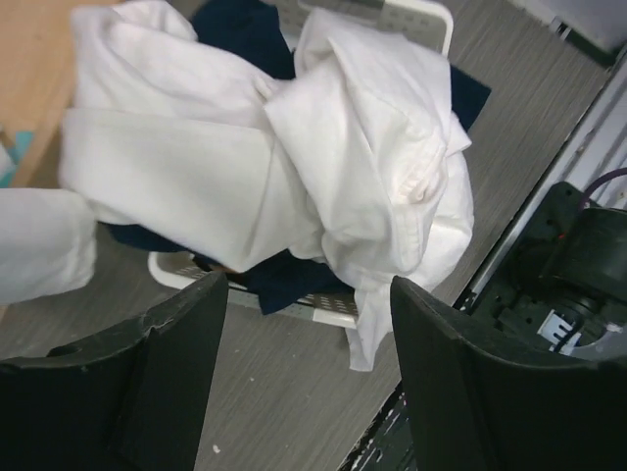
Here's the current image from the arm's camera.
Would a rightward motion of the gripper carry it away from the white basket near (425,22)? No.
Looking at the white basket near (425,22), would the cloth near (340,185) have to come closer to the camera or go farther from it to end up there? farther
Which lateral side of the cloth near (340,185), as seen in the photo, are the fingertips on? left
